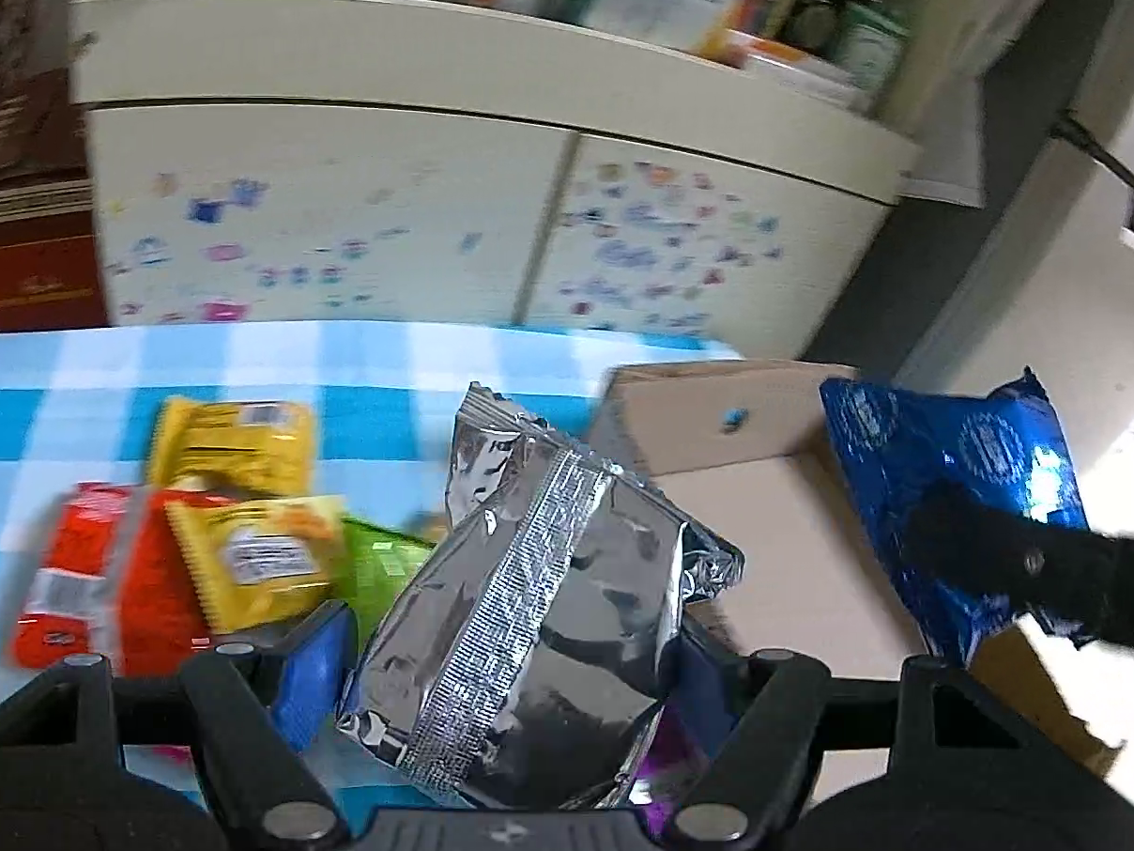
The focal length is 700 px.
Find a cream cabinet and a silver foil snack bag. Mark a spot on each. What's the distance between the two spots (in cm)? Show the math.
Cream cabinet: at (482, 207), depth ≈ 39.1 cm
Silver foil snack bag: at (528, 639), depth ≈ 12.4 cm
Offset across the image ≈ 18.0 cm
Depth offset = 39.1 − 12.4 = 26.7 cm
Straight-line distance = √(offset across the image² + depth offset²) = √(18.0² + 26.7²) = 32.2 cm
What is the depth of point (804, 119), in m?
0.382
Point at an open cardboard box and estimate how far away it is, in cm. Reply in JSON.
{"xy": [716, 423], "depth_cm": 37.9}
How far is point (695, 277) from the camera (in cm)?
47.0
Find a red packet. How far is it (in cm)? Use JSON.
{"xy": [96, 580], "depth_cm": 24.5}
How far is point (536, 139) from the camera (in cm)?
36.2
